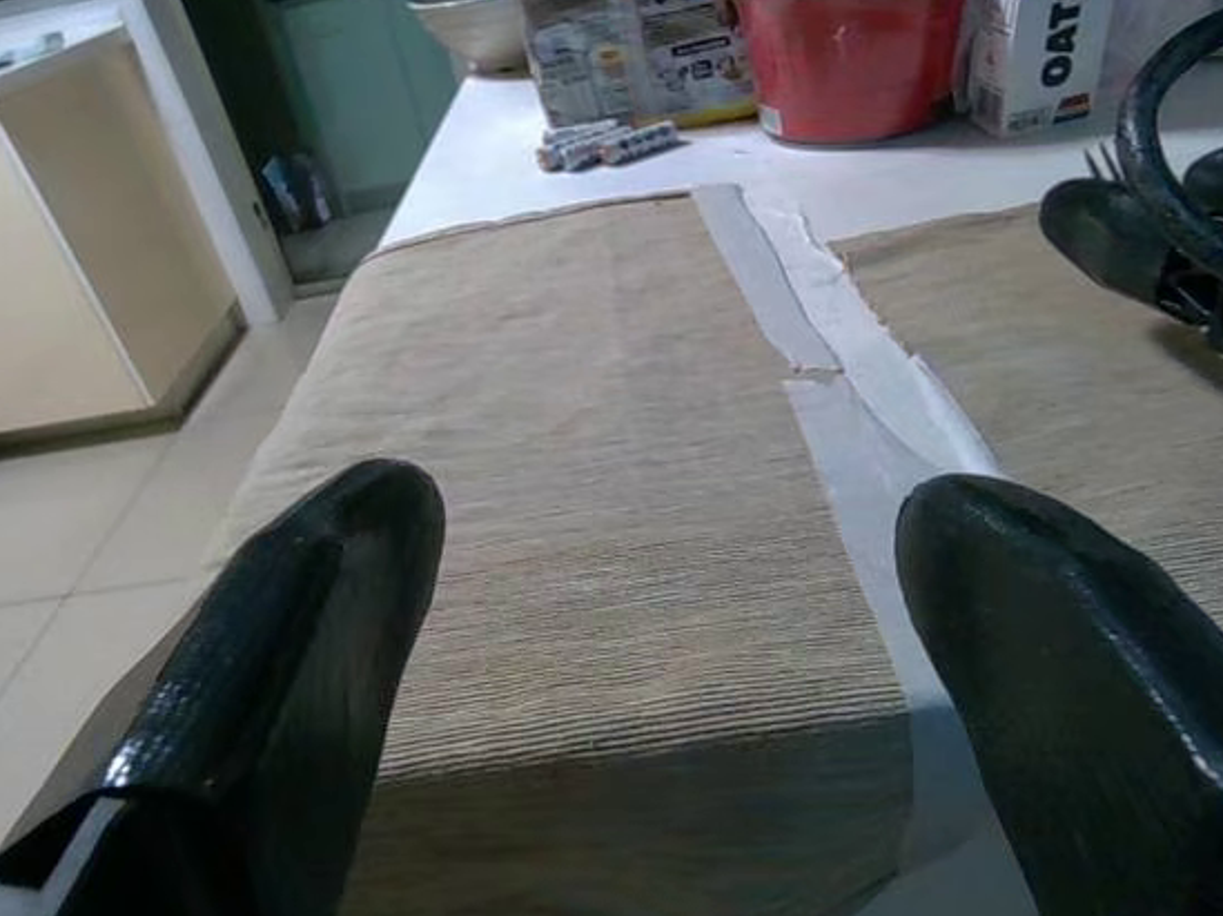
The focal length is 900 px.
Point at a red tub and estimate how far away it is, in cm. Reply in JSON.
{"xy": [852, 34], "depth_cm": 42.6}
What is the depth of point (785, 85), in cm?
45.9
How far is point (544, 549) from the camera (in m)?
0.235
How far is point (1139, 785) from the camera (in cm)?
6.3
